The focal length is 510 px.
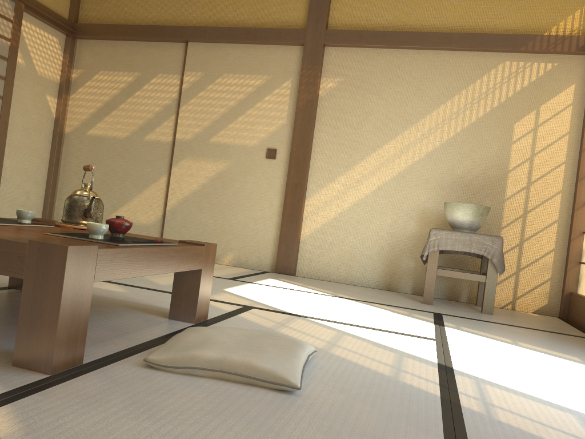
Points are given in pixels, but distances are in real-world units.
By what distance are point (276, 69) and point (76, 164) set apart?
2455mm

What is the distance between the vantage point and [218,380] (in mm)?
1492

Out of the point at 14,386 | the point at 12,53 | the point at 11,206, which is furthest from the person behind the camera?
the point at 11,206

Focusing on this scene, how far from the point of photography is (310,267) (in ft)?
15.9

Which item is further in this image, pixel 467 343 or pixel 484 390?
pixel 467 343

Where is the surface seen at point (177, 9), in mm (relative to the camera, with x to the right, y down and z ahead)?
(-1201, -2202, 5313)

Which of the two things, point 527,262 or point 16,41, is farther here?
point 16,41

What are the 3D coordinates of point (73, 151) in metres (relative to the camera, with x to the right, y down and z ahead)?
(-2.42, -0.76, 5.61)

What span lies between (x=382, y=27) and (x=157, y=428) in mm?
4426

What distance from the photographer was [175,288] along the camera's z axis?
2.23 meters

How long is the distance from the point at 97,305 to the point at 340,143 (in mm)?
3040

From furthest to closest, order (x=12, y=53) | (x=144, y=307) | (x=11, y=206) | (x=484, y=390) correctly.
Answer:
(x=11, y=206) > (x=12, y=53) > (x=144, y=307) > (x=484, y=390)

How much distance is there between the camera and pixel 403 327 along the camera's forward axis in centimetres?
278

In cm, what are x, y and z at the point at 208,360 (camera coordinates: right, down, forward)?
(-25, 42, 150)

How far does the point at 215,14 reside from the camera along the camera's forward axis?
17.1 feet

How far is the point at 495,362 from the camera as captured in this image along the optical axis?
2198 mm

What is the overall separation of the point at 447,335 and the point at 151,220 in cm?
355

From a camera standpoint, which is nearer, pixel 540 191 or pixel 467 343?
pixel 467 343

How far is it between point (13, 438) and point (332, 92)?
14.1 feet

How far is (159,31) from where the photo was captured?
5.28 metres

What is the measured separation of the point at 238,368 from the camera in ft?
4.89

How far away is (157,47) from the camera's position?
539 centimetres

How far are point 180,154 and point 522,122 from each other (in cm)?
327
